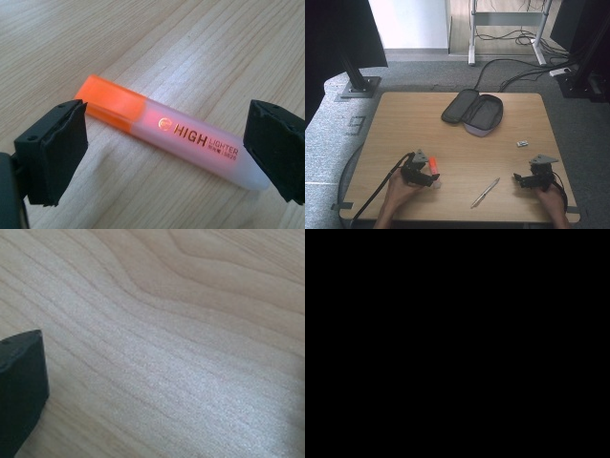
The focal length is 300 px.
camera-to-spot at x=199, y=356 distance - 10.3 cm.
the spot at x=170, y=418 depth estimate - 9.5 cm.
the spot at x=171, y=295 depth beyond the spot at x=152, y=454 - 2.2 cm.
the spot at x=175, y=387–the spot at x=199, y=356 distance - 1.3 cm.
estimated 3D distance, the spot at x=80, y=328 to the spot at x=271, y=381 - 6.8 cm.
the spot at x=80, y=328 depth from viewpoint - 10.9 cm.
